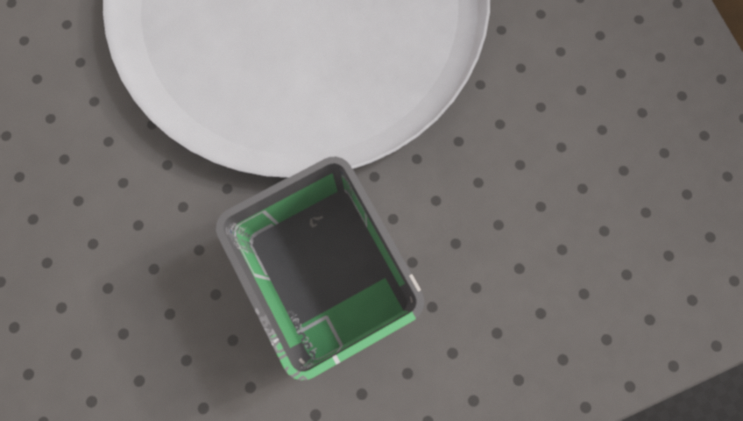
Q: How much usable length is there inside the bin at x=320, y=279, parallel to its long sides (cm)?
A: 9 centimeters
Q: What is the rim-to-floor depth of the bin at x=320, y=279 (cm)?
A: 7 centimeters
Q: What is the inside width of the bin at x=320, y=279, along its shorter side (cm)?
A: 7 centimeters
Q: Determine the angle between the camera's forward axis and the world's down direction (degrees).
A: 10 deg
